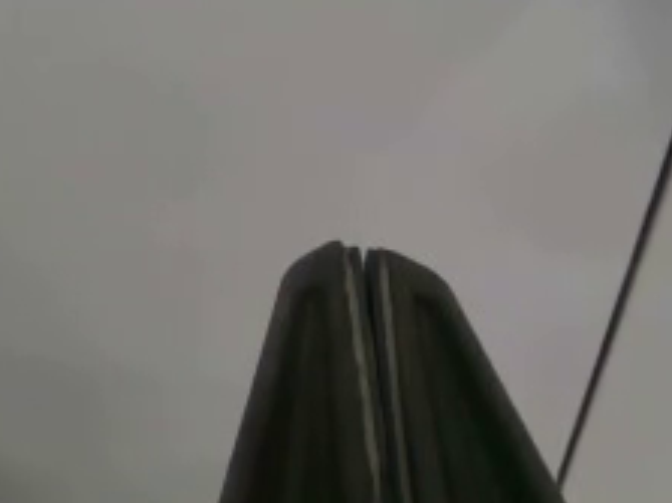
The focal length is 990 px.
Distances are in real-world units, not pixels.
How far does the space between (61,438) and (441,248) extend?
11.29 inches

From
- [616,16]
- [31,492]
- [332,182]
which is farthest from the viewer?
[31,492]

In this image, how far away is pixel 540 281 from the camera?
42.7cm

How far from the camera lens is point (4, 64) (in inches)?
15.03

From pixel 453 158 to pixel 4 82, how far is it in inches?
7.05

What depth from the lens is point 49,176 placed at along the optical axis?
1.389ft

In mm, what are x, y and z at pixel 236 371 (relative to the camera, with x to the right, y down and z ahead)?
(-51, 63, 503)

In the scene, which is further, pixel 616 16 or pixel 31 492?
pixel 31 492

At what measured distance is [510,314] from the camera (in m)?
0.446

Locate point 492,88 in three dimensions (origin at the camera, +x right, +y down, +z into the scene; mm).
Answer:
(56, -58, 361)

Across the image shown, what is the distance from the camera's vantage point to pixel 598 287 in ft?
1.397

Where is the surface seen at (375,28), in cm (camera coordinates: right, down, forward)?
(1.3, -7.7, 34.9)

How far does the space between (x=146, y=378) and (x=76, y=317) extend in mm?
54

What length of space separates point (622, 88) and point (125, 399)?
317mm

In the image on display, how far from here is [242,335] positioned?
1.585 feet

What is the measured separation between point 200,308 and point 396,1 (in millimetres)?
194

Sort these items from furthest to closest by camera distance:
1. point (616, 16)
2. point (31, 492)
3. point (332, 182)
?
point (31, 492)
point (332, 182)
point (616, 16)

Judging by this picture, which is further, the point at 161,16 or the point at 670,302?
the point at 670,302

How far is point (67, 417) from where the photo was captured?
562 millimetres

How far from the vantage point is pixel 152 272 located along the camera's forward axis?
0.458 meters

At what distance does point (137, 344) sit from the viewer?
501 mm

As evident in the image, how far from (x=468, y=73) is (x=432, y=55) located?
1.5cm

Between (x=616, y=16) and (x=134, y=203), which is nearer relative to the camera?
(x=616, y=16)
